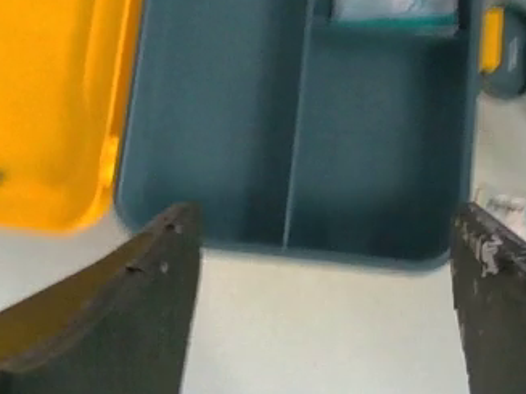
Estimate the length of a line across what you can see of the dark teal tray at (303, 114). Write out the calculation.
Physical size ≈ 15.6 cm
Edge pixels: (143, 14), (477, 46)
Apparent size = sqrt((477 - 143)^2 + (46 - 14)^2) = 336 px
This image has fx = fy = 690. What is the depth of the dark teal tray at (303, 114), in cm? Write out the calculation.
Distance = focal length * physical size / apparent size = 690 * 15.6 / 336 = 32.0 cm
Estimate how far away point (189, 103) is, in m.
0.335
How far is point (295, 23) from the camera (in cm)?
33.9
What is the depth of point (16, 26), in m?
0.373
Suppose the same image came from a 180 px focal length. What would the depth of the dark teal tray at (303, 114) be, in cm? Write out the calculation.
Distance = focal length * physical size / apparent size = 180 * 15.6 / 336 = 8.4 cm
